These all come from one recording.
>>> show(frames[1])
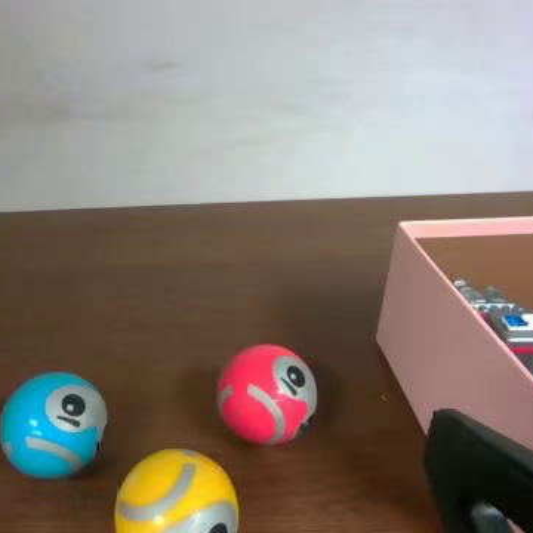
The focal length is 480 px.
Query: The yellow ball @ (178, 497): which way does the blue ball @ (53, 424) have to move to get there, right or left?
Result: Right
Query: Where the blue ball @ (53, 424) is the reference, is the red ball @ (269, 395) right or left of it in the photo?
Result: Right
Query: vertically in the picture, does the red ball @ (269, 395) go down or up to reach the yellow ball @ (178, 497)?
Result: Down
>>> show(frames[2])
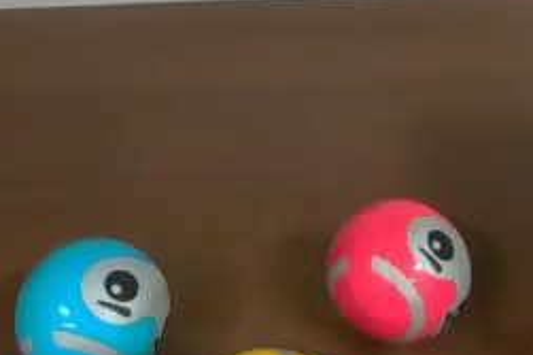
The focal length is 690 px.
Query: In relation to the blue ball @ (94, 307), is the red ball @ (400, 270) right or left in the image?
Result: Right
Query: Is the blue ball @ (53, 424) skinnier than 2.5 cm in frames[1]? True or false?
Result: False
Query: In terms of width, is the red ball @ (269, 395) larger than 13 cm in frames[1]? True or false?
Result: False
